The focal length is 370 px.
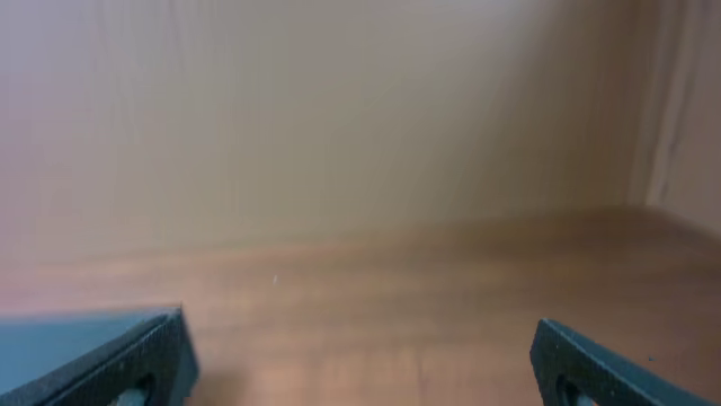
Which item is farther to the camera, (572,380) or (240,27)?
(240,27)

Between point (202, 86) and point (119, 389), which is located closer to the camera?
point (119, 389)

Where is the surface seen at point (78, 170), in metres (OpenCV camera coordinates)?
(-0.453, -0.051, 0.588)

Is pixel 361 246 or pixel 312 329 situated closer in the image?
pixel 312 329

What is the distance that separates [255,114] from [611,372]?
1.884 ft

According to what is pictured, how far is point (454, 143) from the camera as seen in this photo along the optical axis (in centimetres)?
60.9

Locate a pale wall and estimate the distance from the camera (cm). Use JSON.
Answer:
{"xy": [339, 113], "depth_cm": 58.2}

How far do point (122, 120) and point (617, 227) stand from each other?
31.75 inches

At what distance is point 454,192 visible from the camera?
639 millimetres

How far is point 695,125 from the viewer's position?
56.2 cm

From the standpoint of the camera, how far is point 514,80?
0.579 metres

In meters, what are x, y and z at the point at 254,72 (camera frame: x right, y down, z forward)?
(-0.156, -0.196, 0.553)

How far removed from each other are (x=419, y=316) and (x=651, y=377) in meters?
0.377

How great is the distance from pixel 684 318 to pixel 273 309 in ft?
1.511

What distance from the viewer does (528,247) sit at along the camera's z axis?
554 mm

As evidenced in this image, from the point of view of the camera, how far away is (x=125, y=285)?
554 millimetres

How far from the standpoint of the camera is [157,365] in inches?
3.30

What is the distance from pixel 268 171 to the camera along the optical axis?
0.608m
